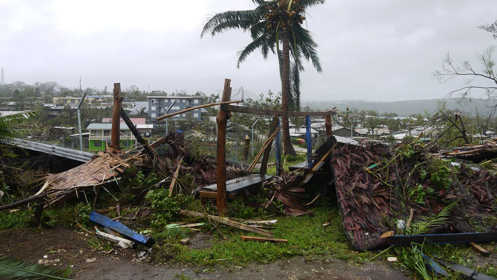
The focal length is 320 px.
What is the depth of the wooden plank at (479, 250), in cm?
419.5
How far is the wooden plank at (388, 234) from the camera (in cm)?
410.2
